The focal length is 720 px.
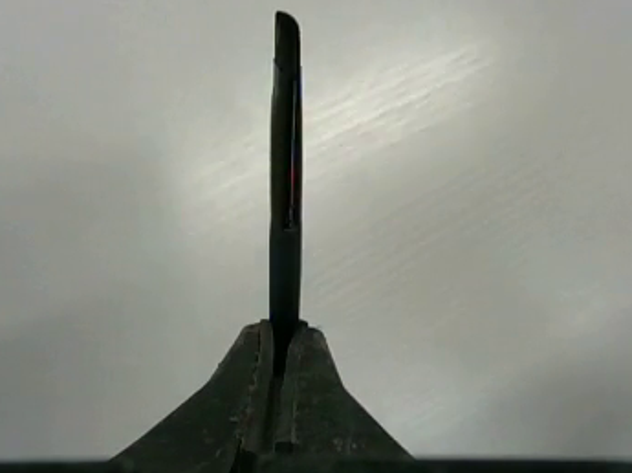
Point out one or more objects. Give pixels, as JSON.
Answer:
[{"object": "pencil", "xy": [284, 176]}]

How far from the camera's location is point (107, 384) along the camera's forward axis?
0.318m

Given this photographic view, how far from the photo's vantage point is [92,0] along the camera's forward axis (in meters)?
0.308

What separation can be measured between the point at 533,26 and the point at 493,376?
176 millimetres

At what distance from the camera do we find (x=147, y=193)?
31.7 cm

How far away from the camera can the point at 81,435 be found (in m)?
0.316

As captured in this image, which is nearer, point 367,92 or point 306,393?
point 306,393

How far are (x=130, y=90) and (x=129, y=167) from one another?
3.3 cm

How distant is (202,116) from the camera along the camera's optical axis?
32.1 cm

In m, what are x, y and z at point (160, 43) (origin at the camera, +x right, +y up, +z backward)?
(-0.068, 0.084, -0.315)

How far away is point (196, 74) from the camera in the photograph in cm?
31.9

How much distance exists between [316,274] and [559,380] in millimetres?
143

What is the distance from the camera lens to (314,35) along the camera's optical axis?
13.02 inches

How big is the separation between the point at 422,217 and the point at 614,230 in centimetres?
10.8

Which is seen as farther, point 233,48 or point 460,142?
point 460,142

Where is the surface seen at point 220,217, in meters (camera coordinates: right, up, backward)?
(-0.043, 0.009, -0.325)

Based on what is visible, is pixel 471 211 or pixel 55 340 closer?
pixel 55 340

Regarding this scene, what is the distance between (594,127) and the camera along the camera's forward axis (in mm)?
367
